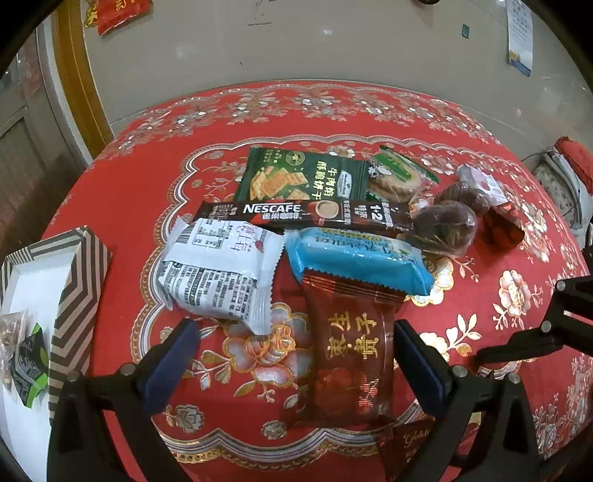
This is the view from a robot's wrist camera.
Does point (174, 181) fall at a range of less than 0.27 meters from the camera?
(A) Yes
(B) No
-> (A)
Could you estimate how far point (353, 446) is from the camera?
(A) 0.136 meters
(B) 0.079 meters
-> (B)
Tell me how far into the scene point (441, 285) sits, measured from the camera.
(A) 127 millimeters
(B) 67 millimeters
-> (A)
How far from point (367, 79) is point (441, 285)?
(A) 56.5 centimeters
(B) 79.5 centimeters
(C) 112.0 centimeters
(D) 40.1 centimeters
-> (A)
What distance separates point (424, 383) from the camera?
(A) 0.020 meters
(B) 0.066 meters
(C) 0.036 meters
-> (B)
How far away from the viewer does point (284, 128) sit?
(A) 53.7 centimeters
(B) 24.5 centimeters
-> (B)
